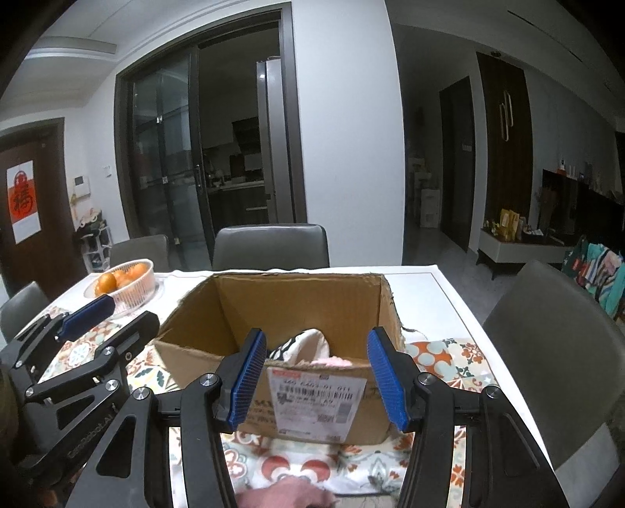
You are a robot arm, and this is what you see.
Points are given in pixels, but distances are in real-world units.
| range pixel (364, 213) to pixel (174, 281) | 1.1 m. |
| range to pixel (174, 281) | 0.6 m. |
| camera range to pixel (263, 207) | 3.4 m. |
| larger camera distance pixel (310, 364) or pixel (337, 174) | Pixel (337, 174). |
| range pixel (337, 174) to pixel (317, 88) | 0.5 m. |
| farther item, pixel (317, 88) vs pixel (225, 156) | Pixel (225, 156). |
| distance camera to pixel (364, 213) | 1.4 m. |
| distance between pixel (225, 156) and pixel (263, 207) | 1.1 m. |
